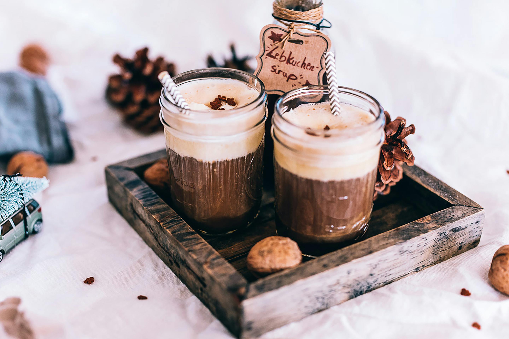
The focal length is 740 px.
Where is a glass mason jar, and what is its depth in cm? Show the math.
Location: (216, 150)
Opposite edges: (214, 68), (216, 232)
Size in the image = √((216 - 214)² + (232 - 68)²) = 164 px
True size ≈ 11.4 cm
Depth = focal length · true size / size in the image = 740 · 11.4 / 164 = 51.4 cm
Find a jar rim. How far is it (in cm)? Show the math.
Location: (324, 91)
Opposite edges: (275, 106), (385, 116)
Size in the image = √((385 - 275)² + (116 - 106)²) = 110 px
True size ≈ 7.3 cm
Depth = focal length · true size / size in the image = 740 · 7.3 / 110 = 49.1 cm
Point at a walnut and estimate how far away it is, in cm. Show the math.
Location: (273, 255)
Opposite edges: (247, 261), (300, 249)
Size in the image = √((300 - 247)² + (261 - 249)²) = 54 px
True size ≈ 3.4 cm
Depth = focal length · true size / size in the image = 740 · 3.4 / 54 = 46.6 cm
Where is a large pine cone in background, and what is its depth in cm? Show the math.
Location: (393, 154)
Opposite edges: (384, 194), (400, 117)
Size in the image = √((400 - 384)² + (194 - 117)²) = 79 px
True size ≈ 5.8 cm
Depth = focal length · true size / size in the image = 740 · 5.8 / 79 = 54.3 cm
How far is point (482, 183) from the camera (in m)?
0.643
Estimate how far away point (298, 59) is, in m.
0.533
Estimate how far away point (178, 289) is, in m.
0.516
